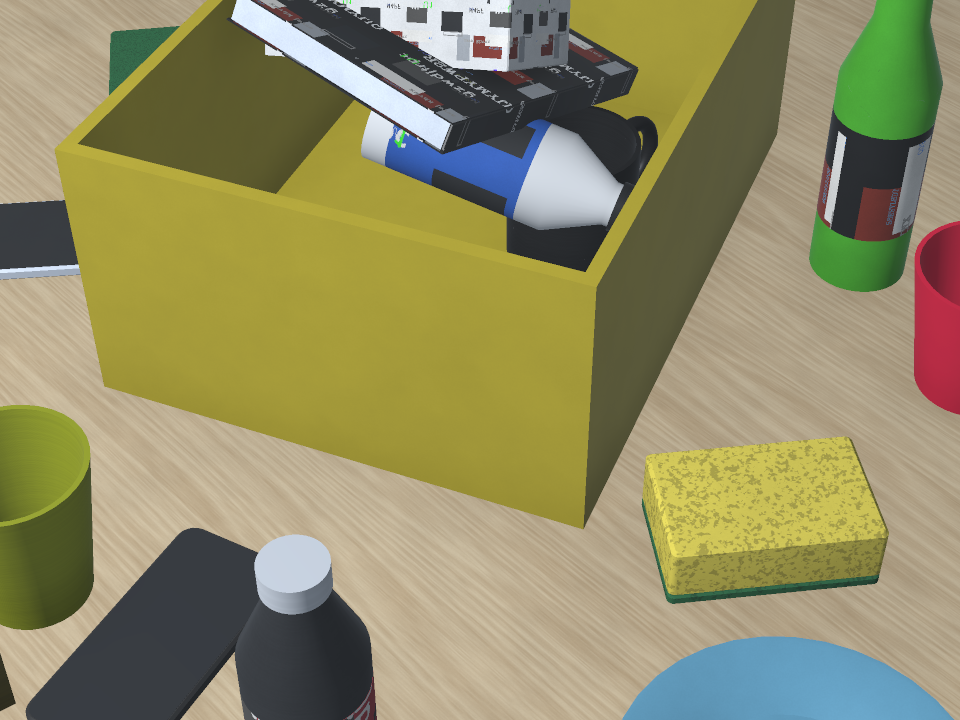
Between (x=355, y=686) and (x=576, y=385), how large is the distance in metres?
0.22

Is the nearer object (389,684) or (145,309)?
(389,684)

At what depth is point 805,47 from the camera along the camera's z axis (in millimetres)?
1273

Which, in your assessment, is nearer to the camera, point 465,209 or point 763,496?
point 763,496

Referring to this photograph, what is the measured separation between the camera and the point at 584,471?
34.91 inches

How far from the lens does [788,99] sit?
48.10 inches

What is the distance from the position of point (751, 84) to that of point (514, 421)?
0.30 metres

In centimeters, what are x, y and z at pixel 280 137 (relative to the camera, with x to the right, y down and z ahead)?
(-13.2, -14.7, 112.0)

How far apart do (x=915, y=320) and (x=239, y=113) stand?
0.43 m

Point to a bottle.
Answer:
[303,641]

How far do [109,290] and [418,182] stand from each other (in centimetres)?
27.2

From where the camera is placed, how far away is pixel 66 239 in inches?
42.99

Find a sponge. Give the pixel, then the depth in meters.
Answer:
[762,519], 0.868 meters

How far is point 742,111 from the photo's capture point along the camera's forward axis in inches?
41.00

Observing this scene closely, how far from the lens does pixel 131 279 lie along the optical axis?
3.051 ft

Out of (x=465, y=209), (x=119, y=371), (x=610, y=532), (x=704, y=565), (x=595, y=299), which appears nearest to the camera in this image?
(x=595, y=299)

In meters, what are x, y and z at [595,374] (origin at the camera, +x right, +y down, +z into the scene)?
(0.058, 0.007, 0.847)

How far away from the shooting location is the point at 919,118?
979 mm

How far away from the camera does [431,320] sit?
0.86m
